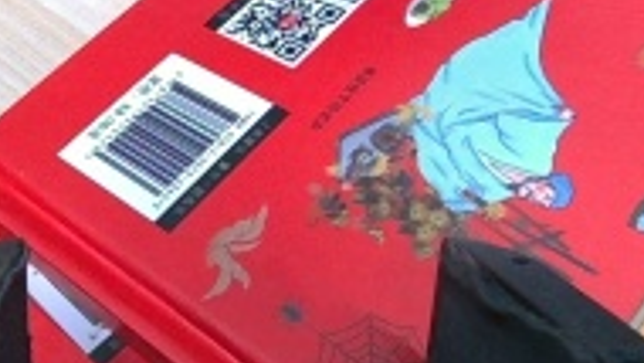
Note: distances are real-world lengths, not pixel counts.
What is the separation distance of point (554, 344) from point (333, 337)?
47 mm

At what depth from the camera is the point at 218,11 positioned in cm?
16.3

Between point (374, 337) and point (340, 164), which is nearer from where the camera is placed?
point (374, 337)

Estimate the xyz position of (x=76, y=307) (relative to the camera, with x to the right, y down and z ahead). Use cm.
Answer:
(-4.5, 2.3, 13.0)

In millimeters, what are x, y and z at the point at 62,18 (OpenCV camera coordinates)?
(-77, -49, 214)

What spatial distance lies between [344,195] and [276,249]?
0.052 ft

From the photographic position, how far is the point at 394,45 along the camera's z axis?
0.154 m

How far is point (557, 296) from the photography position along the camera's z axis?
0.082 metres

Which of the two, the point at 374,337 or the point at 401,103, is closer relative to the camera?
the point at 374,337

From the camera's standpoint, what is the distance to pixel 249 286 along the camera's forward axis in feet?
0.397

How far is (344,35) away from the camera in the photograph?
0.156m

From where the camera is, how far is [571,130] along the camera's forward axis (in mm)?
139

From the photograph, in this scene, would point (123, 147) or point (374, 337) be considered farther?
point (123, 147)

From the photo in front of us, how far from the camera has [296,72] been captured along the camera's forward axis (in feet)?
0.493

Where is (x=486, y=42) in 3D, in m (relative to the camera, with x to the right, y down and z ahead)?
(0.030, -0.026, 0.154)

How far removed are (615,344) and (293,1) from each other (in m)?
0.111

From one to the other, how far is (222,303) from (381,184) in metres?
0.035

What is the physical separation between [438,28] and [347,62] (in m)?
0.020

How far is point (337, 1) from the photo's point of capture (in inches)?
6.40

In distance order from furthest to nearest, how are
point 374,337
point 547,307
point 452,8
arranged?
point 452,8 → point 374,337 → point 547,307

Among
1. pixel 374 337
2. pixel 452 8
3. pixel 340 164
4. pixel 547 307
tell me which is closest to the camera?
pixel 547 307

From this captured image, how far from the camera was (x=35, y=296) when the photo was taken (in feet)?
0.432
